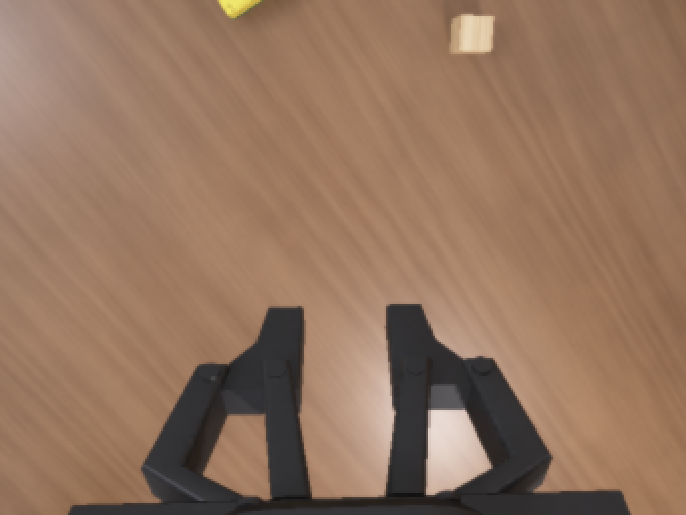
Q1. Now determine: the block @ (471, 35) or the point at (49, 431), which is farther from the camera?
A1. The point at (49, 431) is the farther one.

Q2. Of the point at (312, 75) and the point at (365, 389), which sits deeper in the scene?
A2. The point at (365, 389), by depth.

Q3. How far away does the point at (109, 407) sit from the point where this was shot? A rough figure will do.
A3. Around 16 in.

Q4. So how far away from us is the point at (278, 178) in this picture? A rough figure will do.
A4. The point at (278, 178) sits about 15 in away.

